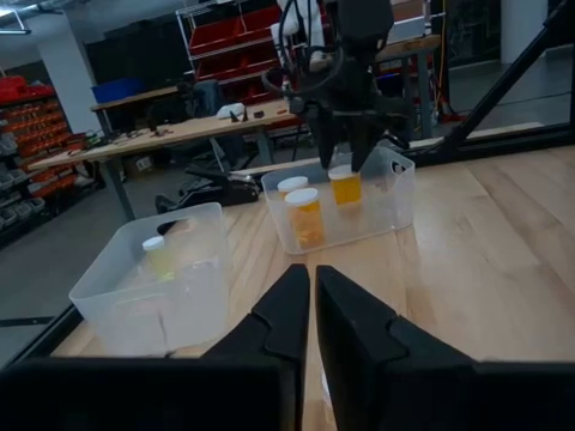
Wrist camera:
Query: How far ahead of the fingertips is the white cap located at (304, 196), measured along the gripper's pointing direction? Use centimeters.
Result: 39.2 centimetres
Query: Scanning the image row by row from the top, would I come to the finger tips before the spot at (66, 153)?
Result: no
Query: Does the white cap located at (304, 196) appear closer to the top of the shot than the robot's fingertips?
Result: yes
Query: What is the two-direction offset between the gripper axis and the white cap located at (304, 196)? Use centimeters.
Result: right 1.8 centimetres, then down 9.2 centimetres
